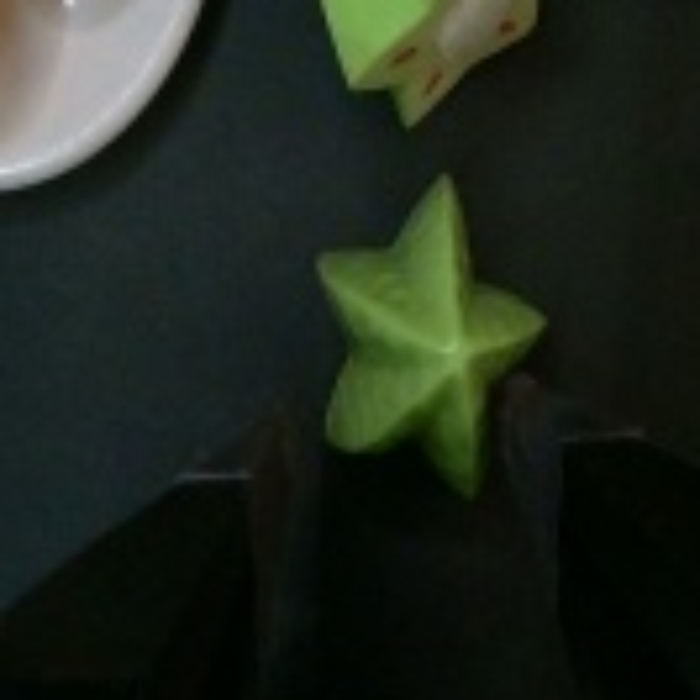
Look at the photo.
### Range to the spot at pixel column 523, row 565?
17.1 cm

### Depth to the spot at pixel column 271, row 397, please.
17.1 cm

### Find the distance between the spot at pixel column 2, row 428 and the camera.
17.4 cm

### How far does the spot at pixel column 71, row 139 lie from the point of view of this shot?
16.2 cm

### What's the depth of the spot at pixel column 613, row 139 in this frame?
16.6 cm

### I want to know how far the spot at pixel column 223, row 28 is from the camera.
16.8 cm

